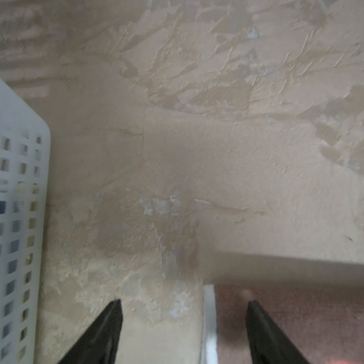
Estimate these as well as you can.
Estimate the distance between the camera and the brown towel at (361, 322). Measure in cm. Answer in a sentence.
The depth is 9.7 cm.
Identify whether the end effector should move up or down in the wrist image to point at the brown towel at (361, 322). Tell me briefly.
Down.
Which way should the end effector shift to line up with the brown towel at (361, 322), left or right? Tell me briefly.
From what I can see, right.
